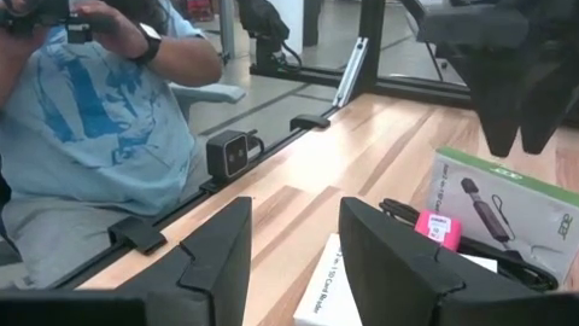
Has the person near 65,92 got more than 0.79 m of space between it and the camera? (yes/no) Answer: No
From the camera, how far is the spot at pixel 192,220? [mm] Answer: About 398 mm
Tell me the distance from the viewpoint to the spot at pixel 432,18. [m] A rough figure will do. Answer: About 0.25 m
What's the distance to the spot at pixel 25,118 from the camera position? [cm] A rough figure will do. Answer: About 53 cm
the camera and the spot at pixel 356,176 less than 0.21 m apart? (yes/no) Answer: No
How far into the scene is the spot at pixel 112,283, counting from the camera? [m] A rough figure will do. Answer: About 0.32 m
